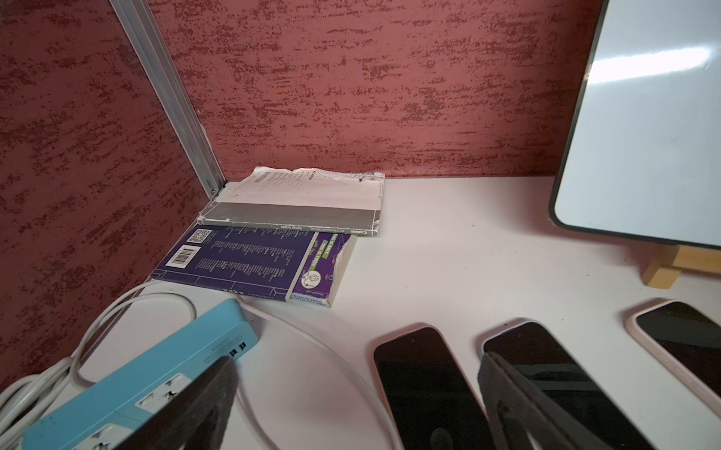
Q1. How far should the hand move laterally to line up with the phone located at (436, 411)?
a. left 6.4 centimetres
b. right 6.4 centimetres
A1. b

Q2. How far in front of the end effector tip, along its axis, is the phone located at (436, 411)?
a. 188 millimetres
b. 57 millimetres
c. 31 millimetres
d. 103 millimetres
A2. b

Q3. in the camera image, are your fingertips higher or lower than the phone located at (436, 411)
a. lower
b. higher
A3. b

